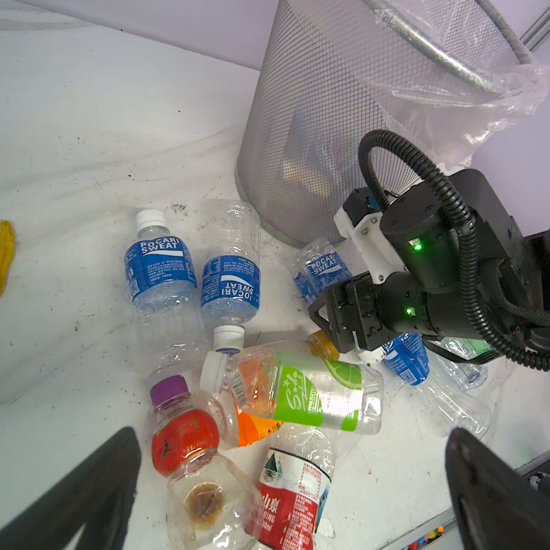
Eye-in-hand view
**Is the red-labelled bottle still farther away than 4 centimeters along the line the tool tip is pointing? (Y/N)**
Y

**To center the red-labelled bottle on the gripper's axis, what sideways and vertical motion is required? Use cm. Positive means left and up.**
(0.0, -19.4)

